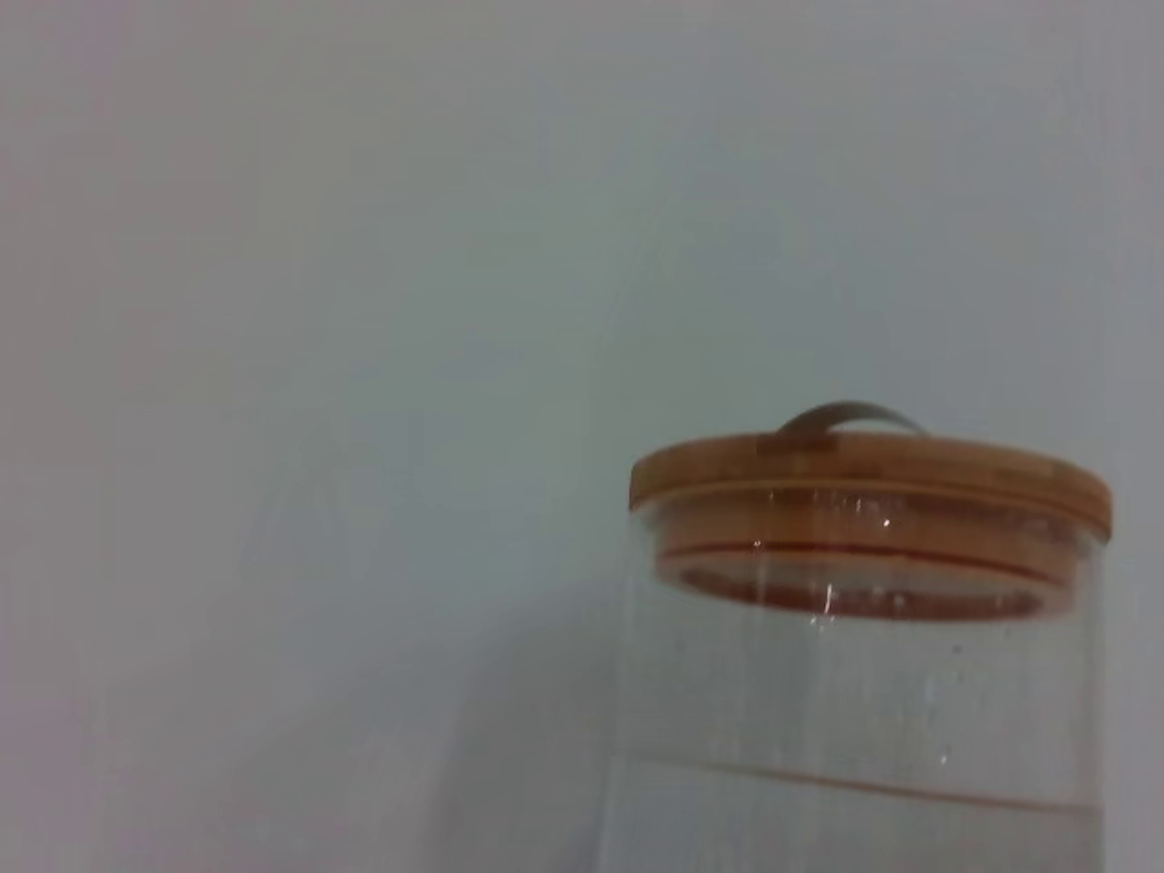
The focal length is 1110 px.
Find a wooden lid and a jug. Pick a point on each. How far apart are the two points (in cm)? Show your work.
Wooden lid: pixel (806, 455), depth: about 29.8 cm
Jug: pixel (859, 668), depth: about 32.7 cm
Gap in the image plane: about 6.6 cm
Depth gap = 32.7 - 29.8 = 2.9 cm
Total distance = sqrt(gap in the image plane^2 + depth gap^2) = sqrt(6.6^2 + 2.9^2) = 7.2 cm
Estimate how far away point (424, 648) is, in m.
0.430
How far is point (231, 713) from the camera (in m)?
0.411
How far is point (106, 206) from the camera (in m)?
0.444
